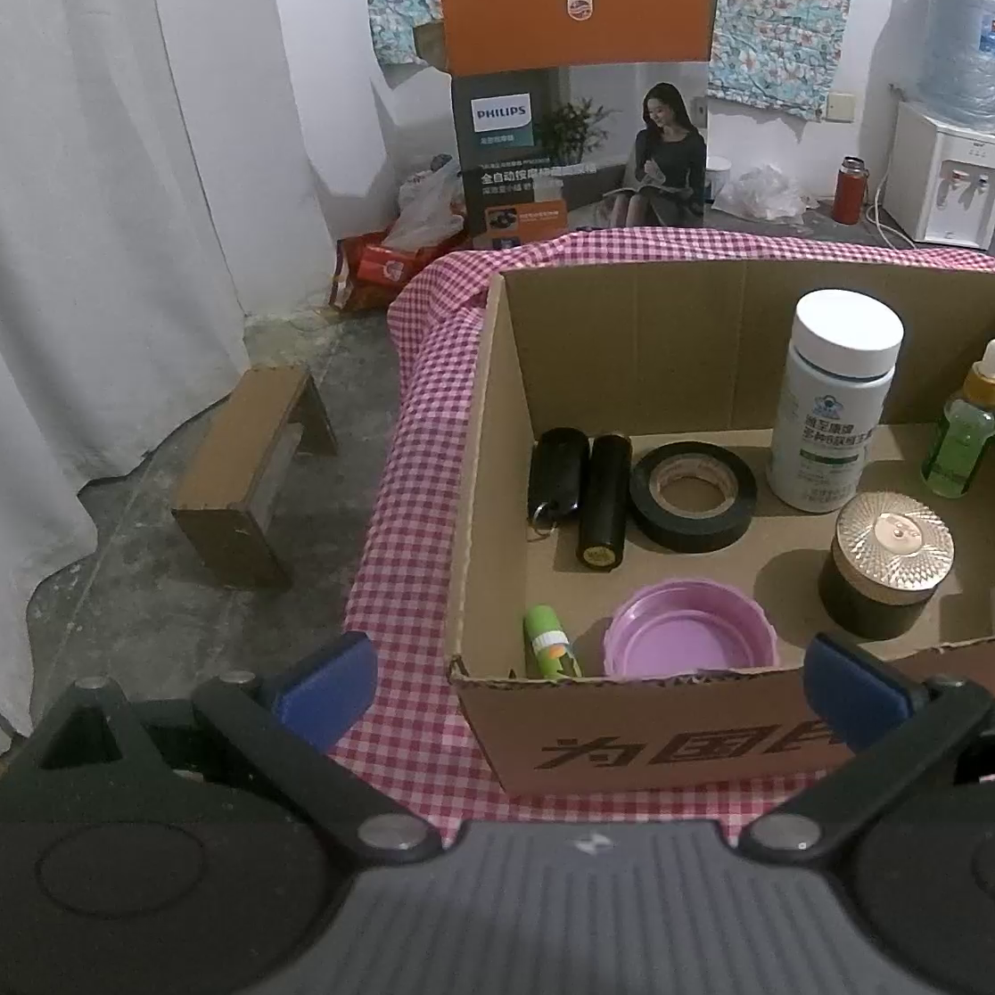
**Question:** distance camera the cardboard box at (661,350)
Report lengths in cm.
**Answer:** Roughly 35.0 cm.

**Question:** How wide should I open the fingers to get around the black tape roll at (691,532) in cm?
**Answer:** Somewhere near 6.5 cm.

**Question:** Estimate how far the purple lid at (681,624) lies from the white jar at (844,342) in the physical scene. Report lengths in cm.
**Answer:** I get 14.4 cm.

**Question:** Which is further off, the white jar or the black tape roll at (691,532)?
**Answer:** the black tape roll

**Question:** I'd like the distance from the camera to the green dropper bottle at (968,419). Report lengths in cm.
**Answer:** Roughly 30.7 cm.

